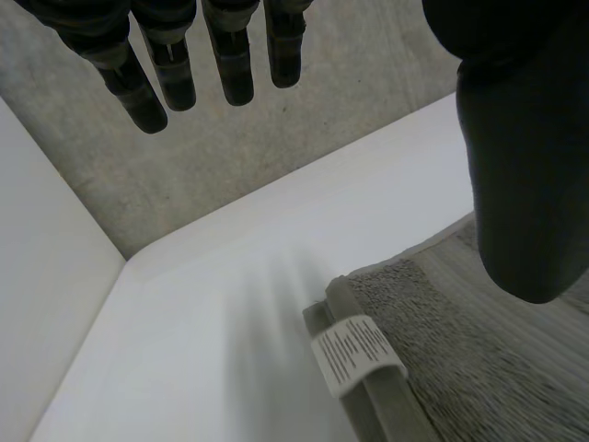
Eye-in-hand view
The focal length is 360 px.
10 cm — is the white label closer than that to the camera?
No.
What distance is pixel [430, 153] from the camera at?
Approx. 43.2 cm.
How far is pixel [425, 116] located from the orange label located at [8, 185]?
No orange label in view, so I can't say.
What is the direct line distance between pixel [454, 57] and pixel [302, 182]?
Approx. 34.1 cm.
